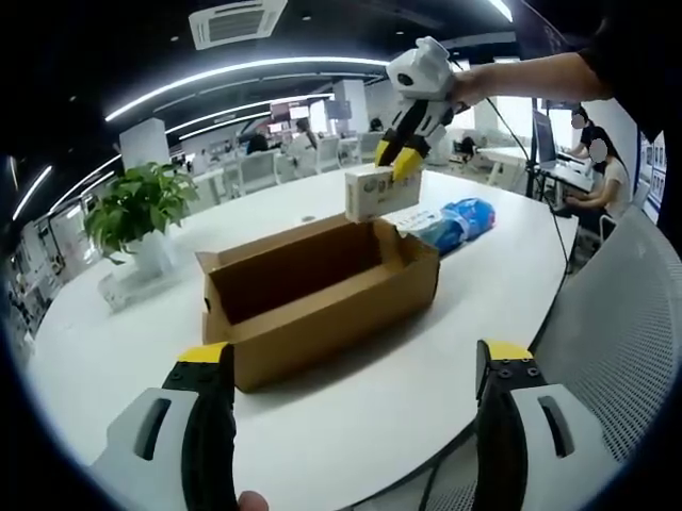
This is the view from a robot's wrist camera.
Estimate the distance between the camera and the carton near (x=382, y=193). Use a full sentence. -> The carton near (x=382, y=193) has a depth from the camera of 27.6 cm.
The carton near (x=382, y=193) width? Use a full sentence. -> The width across the carton near (x=382, y=193) works out to 6.2 cm.
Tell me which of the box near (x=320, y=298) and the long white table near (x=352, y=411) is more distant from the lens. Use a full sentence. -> When the box near (x=320, y=298) and the long white table near (x=352, y=411) are compared by camera distance, the farther is the box.
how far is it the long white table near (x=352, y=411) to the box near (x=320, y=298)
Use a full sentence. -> A string stretched from the long white table near (x=352, y=411) to the box near (x=320, y=298) would measure 18.9 cm.
